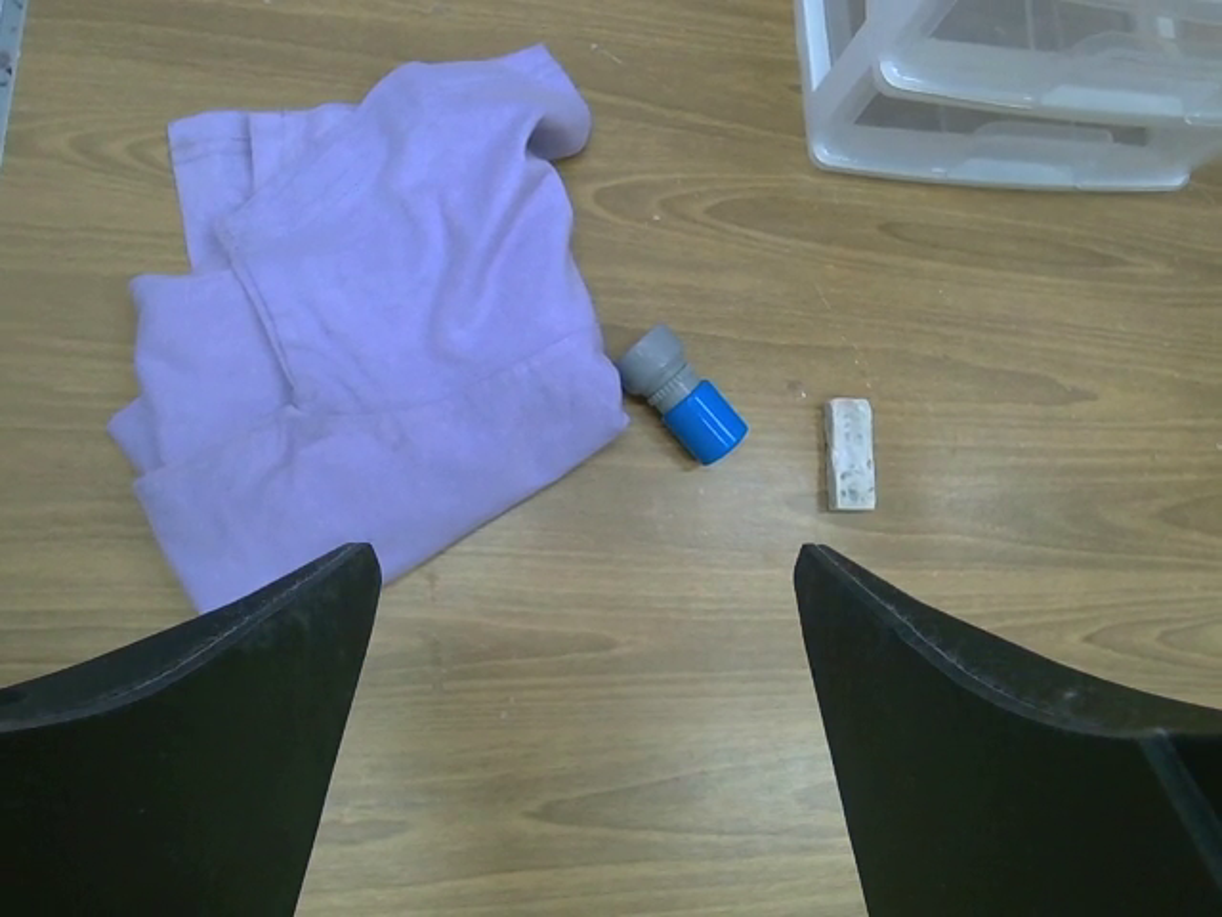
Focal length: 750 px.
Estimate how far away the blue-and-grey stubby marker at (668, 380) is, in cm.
33.5
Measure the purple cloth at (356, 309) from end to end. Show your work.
Real size ≈ 21.1 cm
Edges: (322, 108), (401, 571)
Size in the image = √((401 − 322)² + (571 − 108)²) = 470 px
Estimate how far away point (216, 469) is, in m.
0.281
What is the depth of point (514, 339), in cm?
30.4
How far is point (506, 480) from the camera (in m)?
0.315
